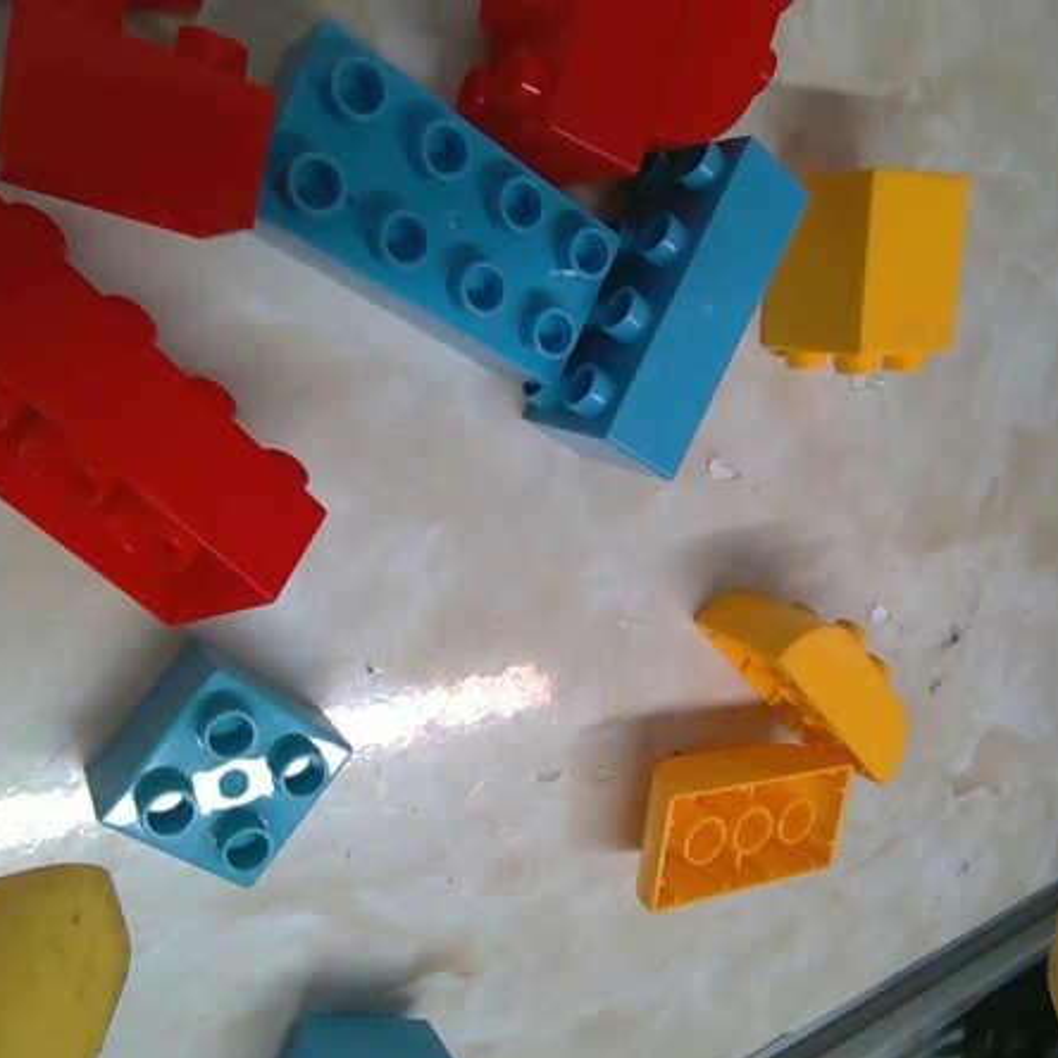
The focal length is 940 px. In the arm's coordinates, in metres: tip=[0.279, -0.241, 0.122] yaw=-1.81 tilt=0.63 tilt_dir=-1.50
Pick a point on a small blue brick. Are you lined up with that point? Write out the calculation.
Small blue brick: at (220, 763)
Spot straight below the gripper: (266, 630)
Offset right in the picture ~ -0.015 m
Offset up in the picture ~ -0.016 m
Picture right, in the arm's axes = (cos(yaw), sin(yaw)) = (cos(-1.81), sin(-1.81)) = (-0.237, -0.972)
Picture up, in the arm's axes = (-sin(yaw), cos(yaw)) = (0.972, -0.237)
Move = offset right * picture right + offset up * picture up = -0.015 * (-0.237, -0.972) + (-0.016) * (0.972, -0.237) = (-0.012, 0.018) m
Goal = tip + move = (0.279, -0.241) + (-0.012, 0.018) = (0.267, -0.223) m
Length of the move = sqrt((-0.012)**2 + 0.018**2) = 0.022 m
Lined up (within 0.02 m)? 0.022 >= 0.02, so no
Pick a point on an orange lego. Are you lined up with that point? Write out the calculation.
Orange lego: at (744, 816)
Spot straight below the gripper: (266, 630)
Offset right in the picture ~ 0.108 m
Offset up in the picture ~ -0.064 m
Picture right, in the arm's axes = (cos(yaw), sin(yaw)) = (cos(-1.81), sin(-1.81)) = (-0.237, -0.972)
Picture up, in the arm's axes = (-sin(yaw), cos(yaw)) = (0.972, -0.237)
Move = offset right * picture right + offset up * picture up = 0.108 * (-0.237, -0.972) + (-0.064) * (0.972, -0.237) = (-0.088, -0.090) m
Goal = tip + move = (0.279, -0.241) + (-0.088, -0.090) = (0.191, -0.331) m
Length of the move = sqrt((-0.088)**2 + (-0.090)**2) = 0.126 m
Lined up (within 0.02 m)? 0.126 >= 0.02, so no
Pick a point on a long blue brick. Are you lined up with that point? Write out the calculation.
Long blue brick: at (389, 191)
Spot straight below the gripper: (266, 630)
Offset right in the picture ~ 0.020 m
Offset up in the picture ~ 0.078 m
Picture right, in the arm's axes = (cos(yaw), sin(yaw)) = (cos(-1.81), sin(-1.81)) = (-0.237, -0.972)
Picture up, in the arm's axes = (-sin(yaw), cos(yaw)) = (0.972, -0.237)
Move = offset right * picture right + offset up * picture up = 0.020 * (-0.237, -0.972) + 0.078 * (0.972, -0.237) = (0.071, -0.038) m
Goal = tip + move = (0.279, -0.241) + (0.071, -0.038) = (0.350, -0.279) m
Length of the move = sqrt(0.071**2 + (-0.038)**2) = 0.081 m
Lined up (within 0.02 m)? 0.081 >= 0.02, so no
